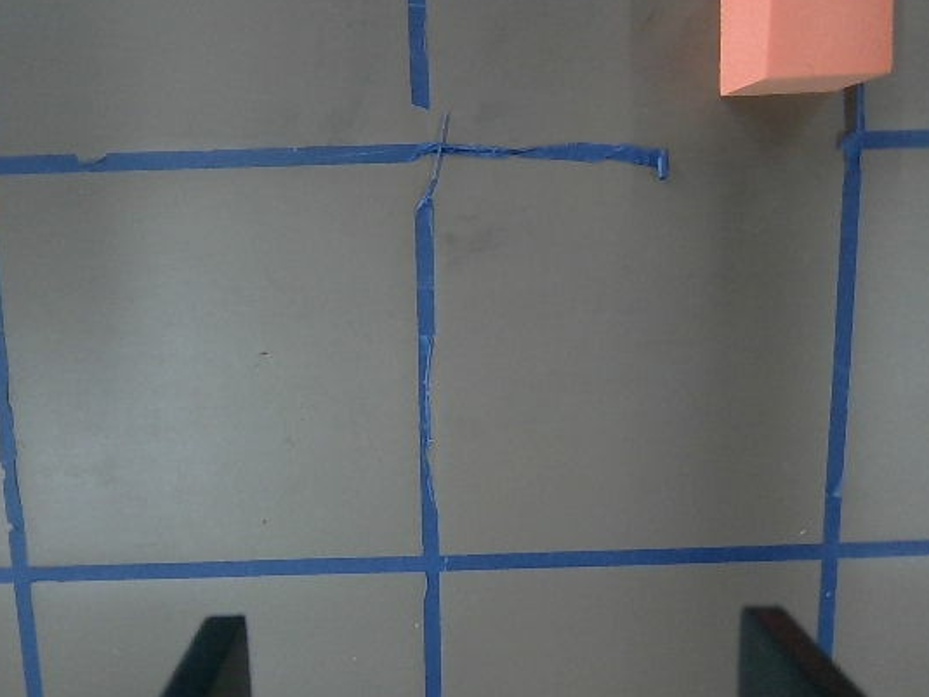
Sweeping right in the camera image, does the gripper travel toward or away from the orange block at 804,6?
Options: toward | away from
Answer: toward
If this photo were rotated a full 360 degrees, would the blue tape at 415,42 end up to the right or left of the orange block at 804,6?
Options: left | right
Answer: left
